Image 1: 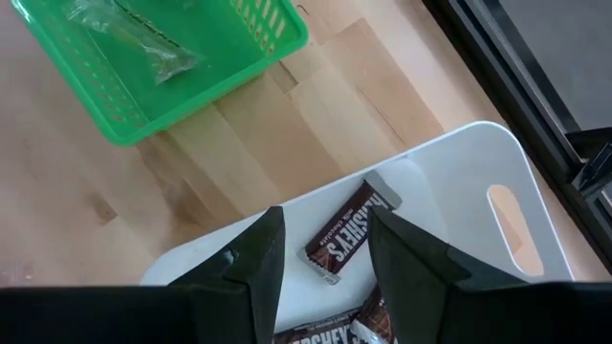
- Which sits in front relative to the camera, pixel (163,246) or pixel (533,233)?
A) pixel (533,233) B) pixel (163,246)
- A
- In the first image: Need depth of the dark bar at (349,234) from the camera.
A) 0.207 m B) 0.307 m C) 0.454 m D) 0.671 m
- A
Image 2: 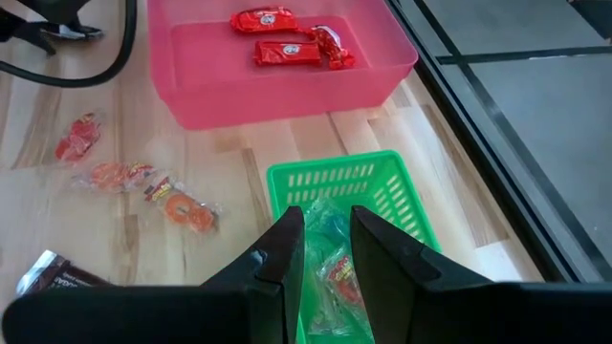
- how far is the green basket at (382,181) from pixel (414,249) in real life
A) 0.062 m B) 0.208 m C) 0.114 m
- B
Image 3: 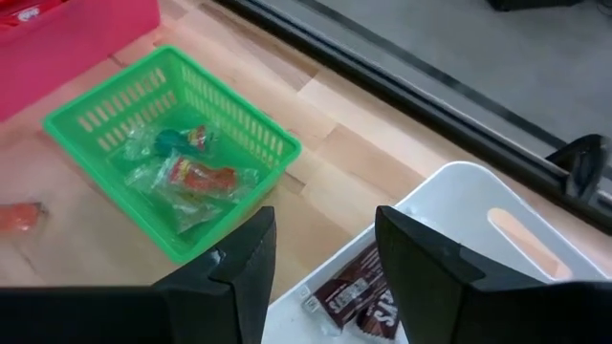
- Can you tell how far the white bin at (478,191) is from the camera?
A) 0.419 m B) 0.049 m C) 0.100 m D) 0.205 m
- D
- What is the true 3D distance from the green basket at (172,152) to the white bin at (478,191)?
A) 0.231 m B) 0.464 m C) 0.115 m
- A
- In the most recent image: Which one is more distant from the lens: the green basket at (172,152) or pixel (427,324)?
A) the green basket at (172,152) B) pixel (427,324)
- A
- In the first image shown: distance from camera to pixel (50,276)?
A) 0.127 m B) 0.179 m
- B
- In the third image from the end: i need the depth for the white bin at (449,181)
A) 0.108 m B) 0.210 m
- B
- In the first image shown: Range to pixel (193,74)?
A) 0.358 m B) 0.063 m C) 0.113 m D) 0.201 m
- D
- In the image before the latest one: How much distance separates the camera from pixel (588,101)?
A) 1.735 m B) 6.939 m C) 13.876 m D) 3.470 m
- A
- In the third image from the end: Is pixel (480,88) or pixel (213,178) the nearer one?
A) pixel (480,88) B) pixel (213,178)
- B
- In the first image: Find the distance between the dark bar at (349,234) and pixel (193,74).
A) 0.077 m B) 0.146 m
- B
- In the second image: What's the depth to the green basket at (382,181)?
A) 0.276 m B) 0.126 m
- A
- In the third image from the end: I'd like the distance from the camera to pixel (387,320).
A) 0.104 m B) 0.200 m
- B
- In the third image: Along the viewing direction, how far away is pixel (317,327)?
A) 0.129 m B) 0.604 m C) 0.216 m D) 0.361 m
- C
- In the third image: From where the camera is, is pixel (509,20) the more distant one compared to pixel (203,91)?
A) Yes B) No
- A
